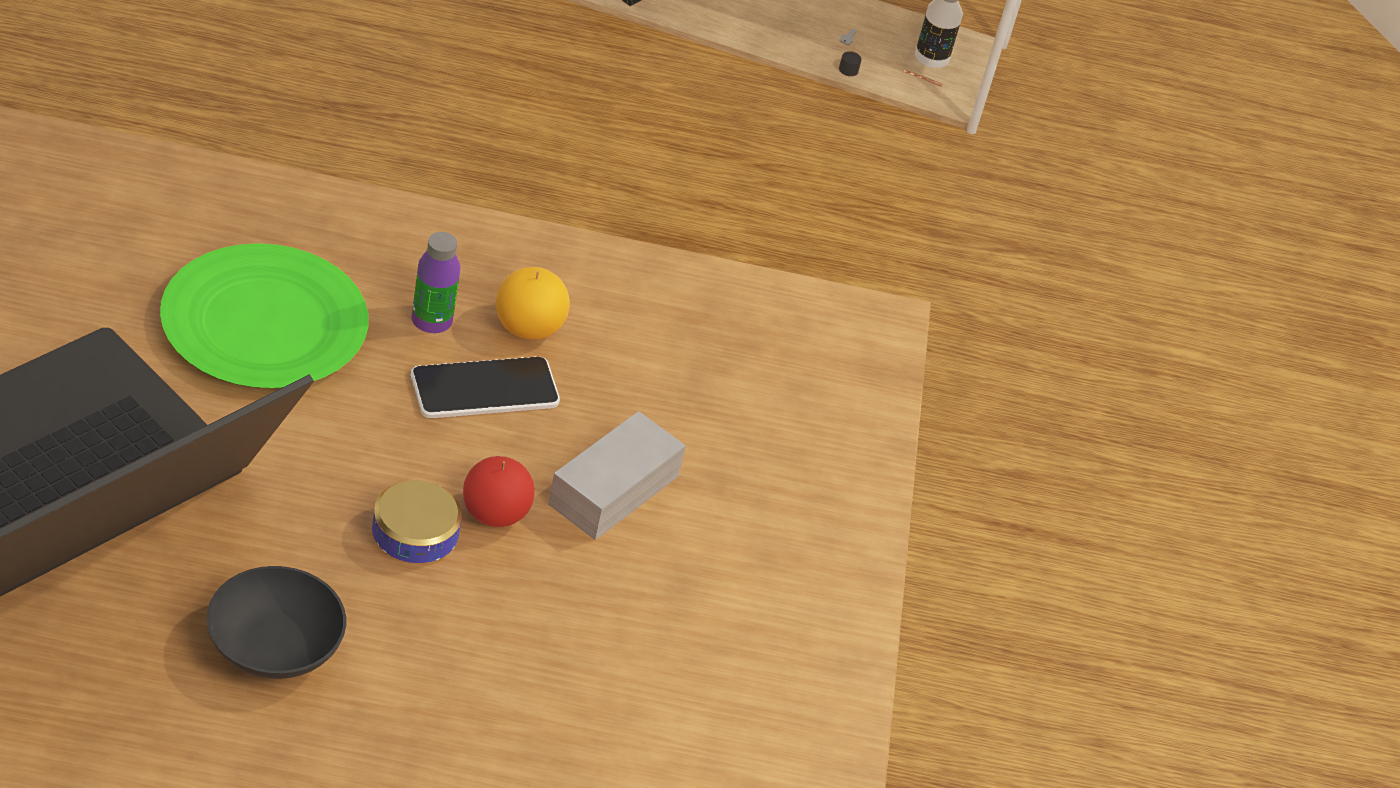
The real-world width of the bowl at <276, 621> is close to 0.4 feet.
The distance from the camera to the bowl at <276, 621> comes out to 8.5 feet.
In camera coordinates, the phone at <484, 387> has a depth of 9.3 feet.
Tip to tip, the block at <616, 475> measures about 0.5 feet.
